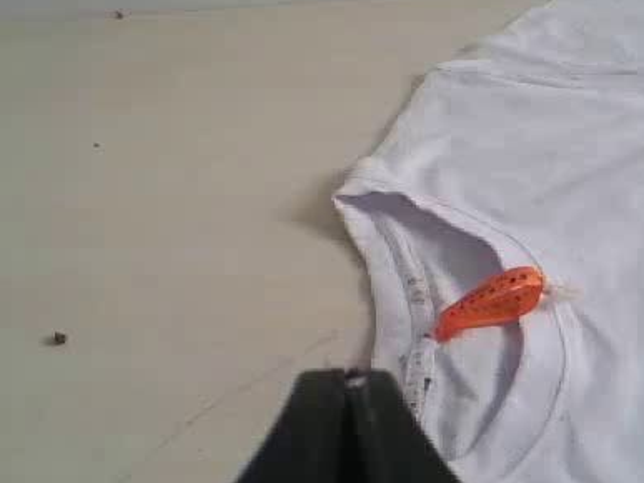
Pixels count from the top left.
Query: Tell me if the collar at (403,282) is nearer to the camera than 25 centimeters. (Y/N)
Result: N
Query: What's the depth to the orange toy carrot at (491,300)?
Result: 34.3 centimeters
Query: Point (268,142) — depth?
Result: 49.9 centimeters
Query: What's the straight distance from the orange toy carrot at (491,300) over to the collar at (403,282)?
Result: 5.3 centimeters
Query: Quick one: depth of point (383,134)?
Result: 49.4 centimeters
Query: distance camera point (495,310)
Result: 34.6 centimeters
